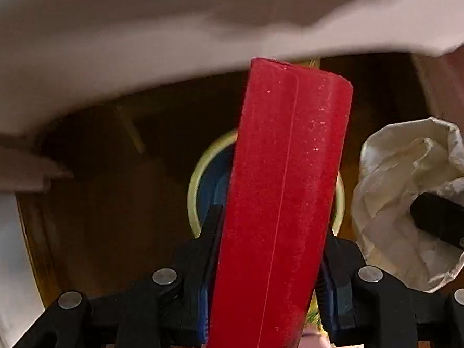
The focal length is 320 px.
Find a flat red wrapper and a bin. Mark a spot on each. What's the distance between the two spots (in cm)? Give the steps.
Flat red wrapper: pixel (282, 213), depth ~ 7.1 cm
Bin: pixel (199, 182), depth ~ 46.7 cm
Difference across the image ~ 11.4 cm
Depth difference = 46.7 - 7.1 = 39.6 cm
Distance = sqrt(difference across the image**2 + depth difference**2) = sqrt(11.4**2 + 39.6**2) = 41.2 cm
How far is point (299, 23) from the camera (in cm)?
19.2
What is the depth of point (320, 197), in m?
0.07
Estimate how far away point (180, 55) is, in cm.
19.1
